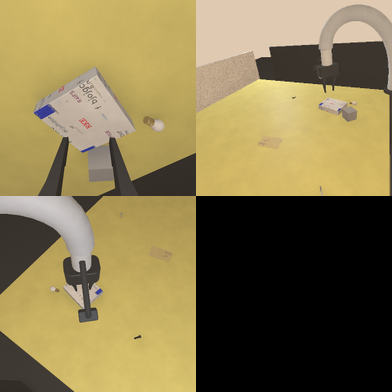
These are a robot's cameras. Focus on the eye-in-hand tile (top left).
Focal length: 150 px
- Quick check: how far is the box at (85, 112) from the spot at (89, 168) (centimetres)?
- 10.7 centimetres
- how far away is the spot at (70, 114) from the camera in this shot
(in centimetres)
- 18.4 centimetres
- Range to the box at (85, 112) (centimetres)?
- 18.4 centimetres
